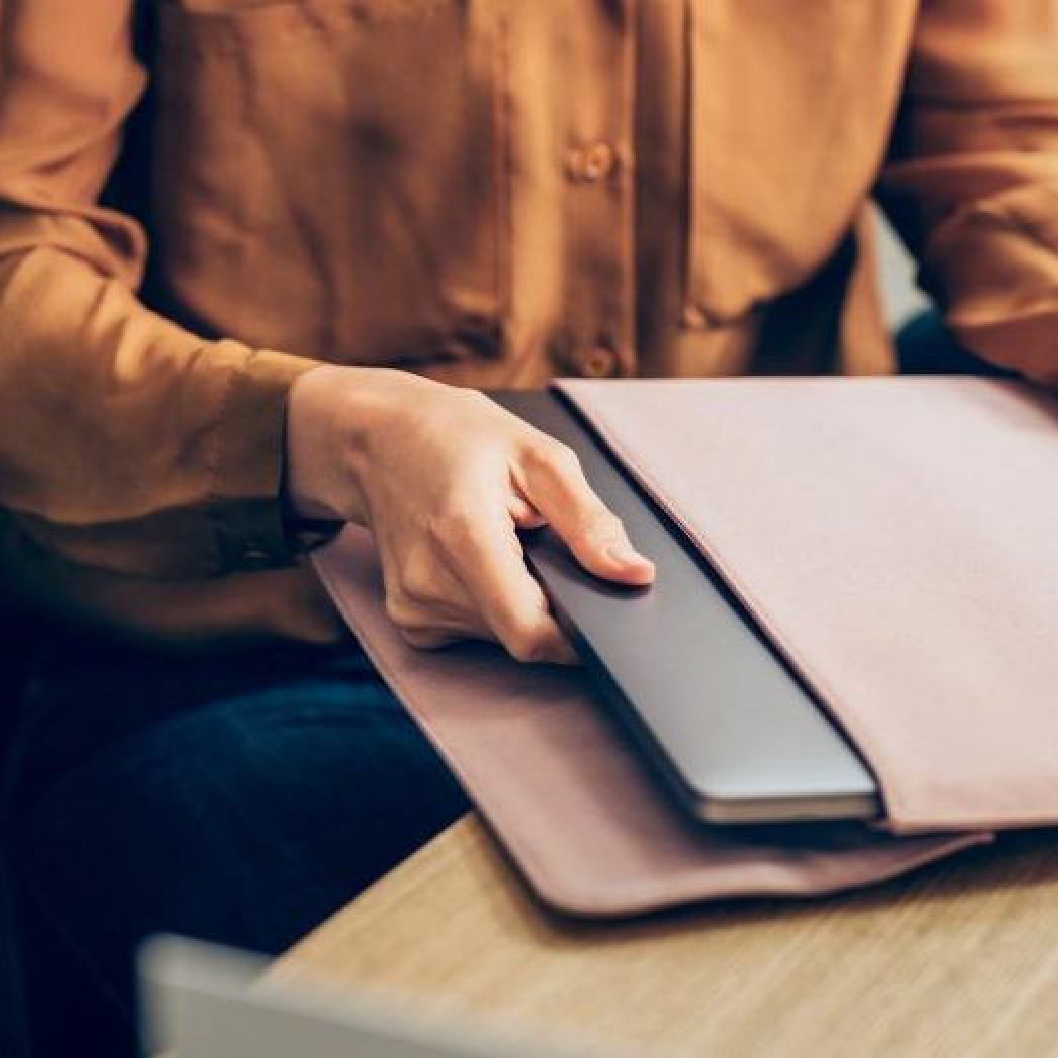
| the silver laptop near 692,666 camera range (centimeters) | 110 |
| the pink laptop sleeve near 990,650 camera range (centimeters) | 112 |
